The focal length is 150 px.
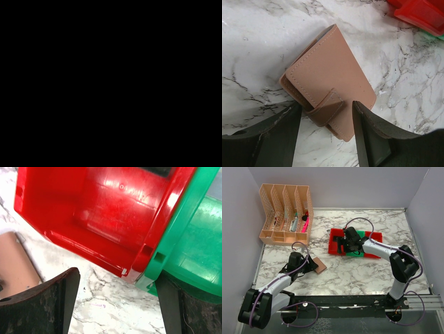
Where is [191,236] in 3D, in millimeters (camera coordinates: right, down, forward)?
(88, -15, 158)

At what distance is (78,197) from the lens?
0.185 metres

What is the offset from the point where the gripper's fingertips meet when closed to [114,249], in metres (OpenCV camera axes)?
(-0.002, -0.021, 0.017)

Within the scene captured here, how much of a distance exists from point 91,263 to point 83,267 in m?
0.014

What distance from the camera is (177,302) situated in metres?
0.085

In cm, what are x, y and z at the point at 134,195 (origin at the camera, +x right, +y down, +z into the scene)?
(2.6, -6.1, 16.5)

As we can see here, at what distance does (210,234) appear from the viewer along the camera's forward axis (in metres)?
0.152

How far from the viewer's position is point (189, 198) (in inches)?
3.34

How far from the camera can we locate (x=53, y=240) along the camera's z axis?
0.495ft

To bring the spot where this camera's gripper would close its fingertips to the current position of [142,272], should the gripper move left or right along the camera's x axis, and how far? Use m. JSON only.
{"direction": "right", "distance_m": 0.018}

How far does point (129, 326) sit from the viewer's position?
22.2cm

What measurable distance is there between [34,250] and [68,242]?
0.403 ft

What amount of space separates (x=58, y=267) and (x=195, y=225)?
0.196m

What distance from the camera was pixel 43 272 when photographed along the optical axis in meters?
0.247

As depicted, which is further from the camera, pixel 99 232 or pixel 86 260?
pixel 86 260

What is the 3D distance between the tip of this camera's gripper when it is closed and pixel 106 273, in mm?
64

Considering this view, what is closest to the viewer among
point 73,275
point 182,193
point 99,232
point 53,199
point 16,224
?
point 182,193

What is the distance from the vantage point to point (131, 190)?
0.165 meters

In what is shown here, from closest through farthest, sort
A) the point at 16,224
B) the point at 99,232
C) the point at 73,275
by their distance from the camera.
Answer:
the point at 73,275, the point at 99,232, the point at 16,224

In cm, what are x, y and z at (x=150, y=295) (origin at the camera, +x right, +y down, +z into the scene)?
(5.3, 6.0, 19.7)

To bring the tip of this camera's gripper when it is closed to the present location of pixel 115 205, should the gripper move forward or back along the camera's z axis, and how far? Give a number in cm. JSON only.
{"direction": "forward", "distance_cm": 2.6}

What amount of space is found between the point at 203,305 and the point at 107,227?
142 millimetres

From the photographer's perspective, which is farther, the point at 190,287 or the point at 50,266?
the point at 50,266

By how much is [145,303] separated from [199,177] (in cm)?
16.7

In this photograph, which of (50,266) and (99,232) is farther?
(50,266)

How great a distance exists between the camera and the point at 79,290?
23.4 centimetres

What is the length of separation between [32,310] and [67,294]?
4.5 centimetres
